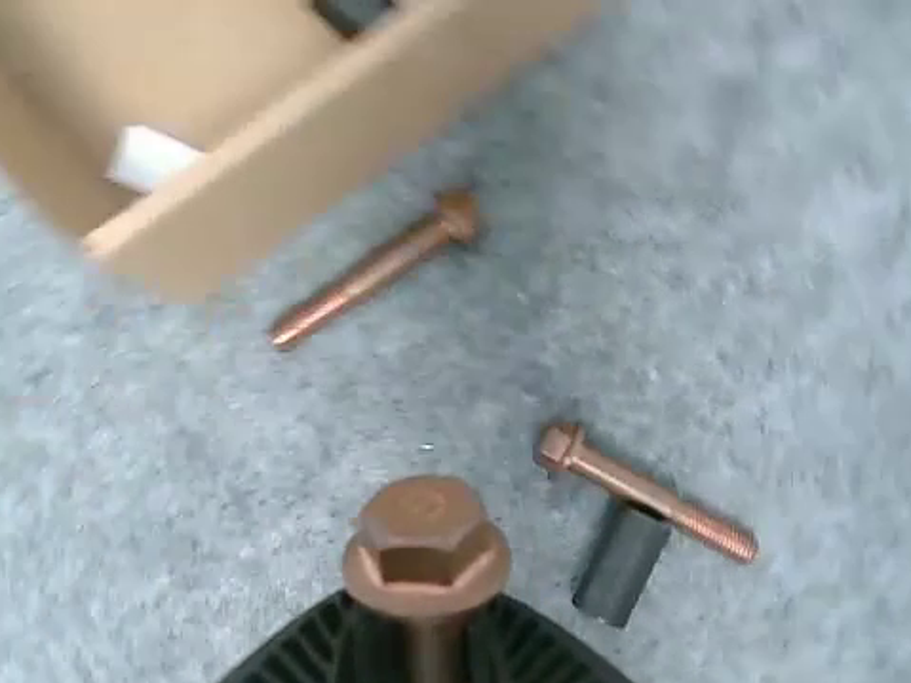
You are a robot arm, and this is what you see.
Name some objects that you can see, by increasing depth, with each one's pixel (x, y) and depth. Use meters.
- black plastic part: [630, 541], 0.256 m
- white plastic part: [143, 156], 0.268 m

